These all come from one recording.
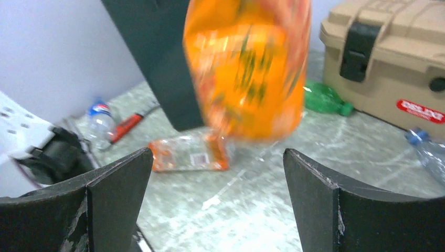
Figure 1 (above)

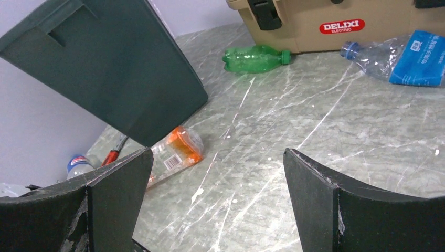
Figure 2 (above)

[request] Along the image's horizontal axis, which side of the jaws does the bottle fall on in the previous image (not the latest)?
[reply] Right
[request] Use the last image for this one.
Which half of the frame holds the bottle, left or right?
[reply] Right
